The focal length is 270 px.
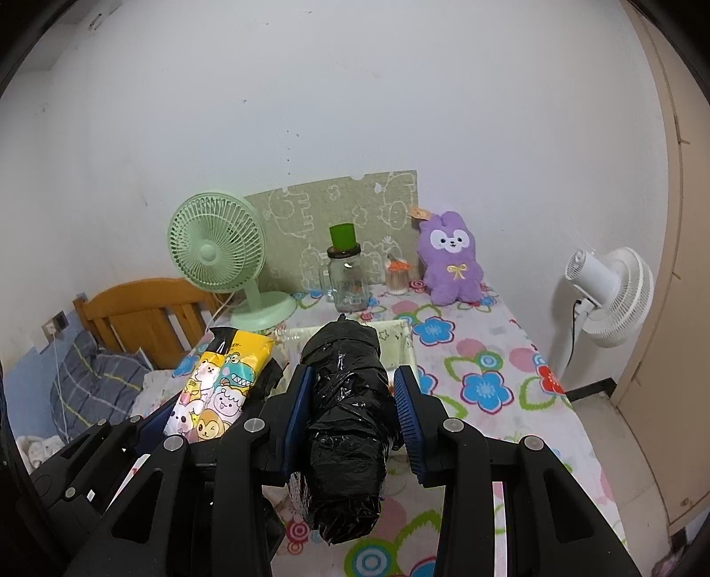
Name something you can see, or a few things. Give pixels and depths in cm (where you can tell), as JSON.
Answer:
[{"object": "green fan", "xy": [222, 262], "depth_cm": 46.5}, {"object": "purple plush toy", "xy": [450, 262], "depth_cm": 54.2}, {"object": "glass jar", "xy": [349, 284]}, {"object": "white fan", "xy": [607, 293]}]

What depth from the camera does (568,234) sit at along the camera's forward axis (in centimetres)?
59.6

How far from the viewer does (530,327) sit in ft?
2.454

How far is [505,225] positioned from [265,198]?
61.7 cm

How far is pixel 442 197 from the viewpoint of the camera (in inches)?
23.49

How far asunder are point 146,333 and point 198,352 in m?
0.526

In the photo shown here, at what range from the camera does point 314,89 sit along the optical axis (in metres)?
0.484

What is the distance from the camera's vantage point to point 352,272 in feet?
1.826

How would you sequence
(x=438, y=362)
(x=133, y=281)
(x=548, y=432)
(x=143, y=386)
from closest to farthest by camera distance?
(x=548, y=432), (x=438, y=362), (x=143, y=386), (x=133, y=281)

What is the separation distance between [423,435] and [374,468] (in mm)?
19

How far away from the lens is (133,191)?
59.7 cm

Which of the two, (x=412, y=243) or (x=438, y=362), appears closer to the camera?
(x=438, y=362)

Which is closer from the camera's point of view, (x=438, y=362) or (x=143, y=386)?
(x=438, y=362)

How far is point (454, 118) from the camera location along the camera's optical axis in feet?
1.637

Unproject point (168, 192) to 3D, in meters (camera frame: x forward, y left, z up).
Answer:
(0.607, 0.529, 0.322)

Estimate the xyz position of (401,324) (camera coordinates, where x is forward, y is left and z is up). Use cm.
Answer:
(35.9, -6.5, -2.6)

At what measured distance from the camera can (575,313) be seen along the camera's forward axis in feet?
1.793

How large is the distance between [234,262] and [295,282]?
0.867 feet
